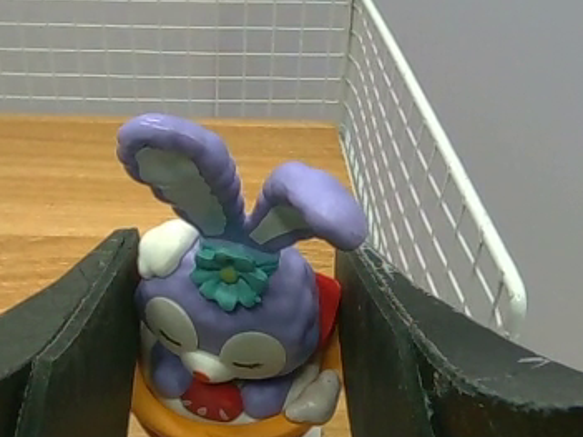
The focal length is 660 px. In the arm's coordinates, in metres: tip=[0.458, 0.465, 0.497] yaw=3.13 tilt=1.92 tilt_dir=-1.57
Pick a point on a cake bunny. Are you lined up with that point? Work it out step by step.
Cake bunny: pixel (238, 389)
Where the gripper would land if lowered vertically: (233, 417)
Gap right in the picture: about 0.000 m
Gap up in the picture: about -0.030 m, after correcting for the viewing angle (in raw pixels, the point is above the landing spot)
Picture right, in the arm's axes = (cos(yaw), sin(yaw)) = (cos(3.13), sin(3.13)) = (-1.000, 0.012)
Picture up, in the arm's axes = (-sin(yaw), cos(yaw)) = (-0.012, -1.000)
Move = gap right * picture right + gap up * picture up = 0.000 * (-1.000, 0.012) + (-0.030) * (-0.012, -1.000) = (0.000, 0.030) m
New position = tip + move = (0.458, 0.465) + (0.000, 0.030) = (0.458, 0.495) m
Length of the move = sqrt(0.000^2 + 0.030^2) = 0.030 m
Lined up (within 0.02 m)? 0.030 >= 0.02, so no
